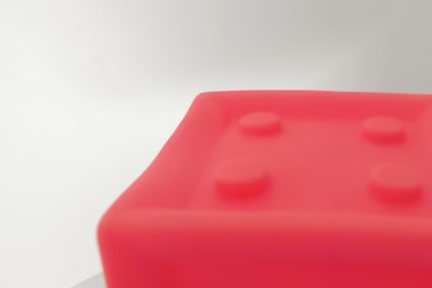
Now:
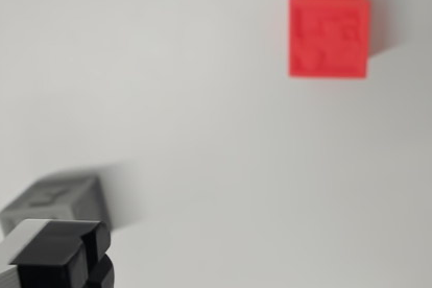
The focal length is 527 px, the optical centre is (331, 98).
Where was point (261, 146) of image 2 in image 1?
out of view
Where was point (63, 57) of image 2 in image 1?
out of view
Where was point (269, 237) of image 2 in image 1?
out of view
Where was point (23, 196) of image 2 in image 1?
out of view
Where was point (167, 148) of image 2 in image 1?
out of view
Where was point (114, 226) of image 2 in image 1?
out of view
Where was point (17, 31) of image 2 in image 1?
out of view
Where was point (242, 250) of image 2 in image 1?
out of view
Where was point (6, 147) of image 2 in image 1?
out of view
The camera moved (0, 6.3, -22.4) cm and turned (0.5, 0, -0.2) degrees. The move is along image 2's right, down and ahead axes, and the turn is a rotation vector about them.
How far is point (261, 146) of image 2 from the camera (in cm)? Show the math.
In image 1: out of view, so can't triangulate
Depth ~ 43.0 cm
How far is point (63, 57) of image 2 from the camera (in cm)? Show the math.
In image 1: out of view, so can't triangulate
Depth ~ 41.0 cm
